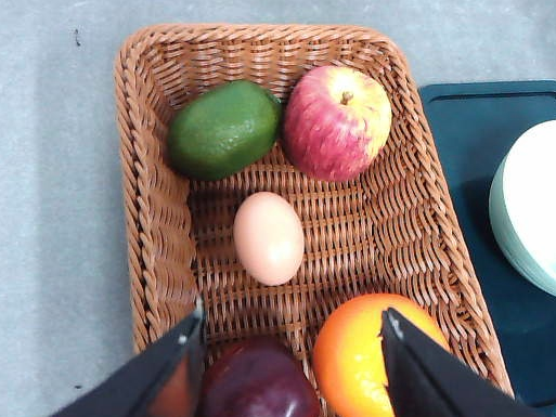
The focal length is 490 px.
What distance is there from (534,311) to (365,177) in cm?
16.2

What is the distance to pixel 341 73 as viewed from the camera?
320 millimetres

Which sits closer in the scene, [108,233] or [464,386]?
[464,386]

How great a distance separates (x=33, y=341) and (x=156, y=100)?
0.17 meters

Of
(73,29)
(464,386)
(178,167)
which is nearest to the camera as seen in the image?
(464,386)

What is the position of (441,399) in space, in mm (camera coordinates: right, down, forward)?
(29, 33, 85)

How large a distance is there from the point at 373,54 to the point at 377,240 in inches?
5.33

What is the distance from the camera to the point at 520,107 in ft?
1.42

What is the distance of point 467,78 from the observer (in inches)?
17.20

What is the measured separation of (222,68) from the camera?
0.35 metres

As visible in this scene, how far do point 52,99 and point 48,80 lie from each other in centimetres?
1.6

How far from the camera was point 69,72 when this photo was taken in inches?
14.64

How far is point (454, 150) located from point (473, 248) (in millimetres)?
85

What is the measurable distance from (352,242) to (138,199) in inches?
5.97

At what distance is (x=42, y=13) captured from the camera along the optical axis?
1.267 ft

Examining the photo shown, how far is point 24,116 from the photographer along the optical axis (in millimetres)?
353

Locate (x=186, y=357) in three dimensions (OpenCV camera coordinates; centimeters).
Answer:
(-1.9, 3.2, 10.5)

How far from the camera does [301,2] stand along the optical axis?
43.6 centimetres

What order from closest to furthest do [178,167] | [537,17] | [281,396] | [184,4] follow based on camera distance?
[281,396] < [178,167] < [184,4] < [537,17]

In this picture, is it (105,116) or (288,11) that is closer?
(105,116)

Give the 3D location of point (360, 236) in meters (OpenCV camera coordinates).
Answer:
(0.059, 0.020, 0.352)

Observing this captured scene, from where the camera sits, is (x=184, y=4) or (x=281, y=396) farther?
(x=184, y=4)

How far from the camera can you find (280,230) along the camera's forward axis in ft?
0.98
